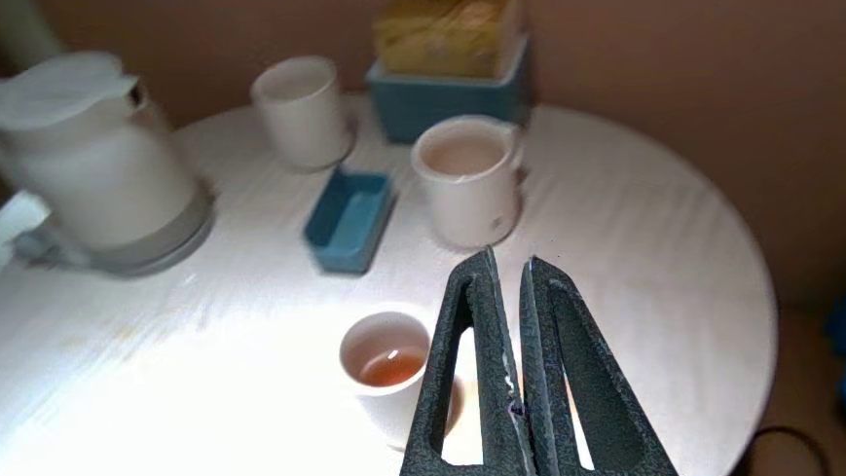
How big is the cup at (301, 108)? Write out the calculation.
Actual size ≈ 13.0 cm
Edges: (286, 60), (321, 167)
Apparent size = √((321 − 286)² + (167 − 60)²) = 113 px
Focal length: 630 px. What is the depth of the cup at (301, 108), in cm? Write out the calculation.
Distance from the camera = focal length × actual size / apparent size = 630 × 13.0 / 113 = 72.5 cm
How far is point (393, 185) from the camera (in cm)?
70.9
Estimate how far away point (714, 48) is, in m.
0.682
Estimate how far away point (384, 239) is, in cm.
65.6
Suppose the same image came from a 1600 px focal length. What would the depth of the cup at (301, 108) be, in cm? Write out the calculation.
Distance from the camera = focal length × actual size / apparent size = 1600 × 13.0 / 113 = 184.1 cm
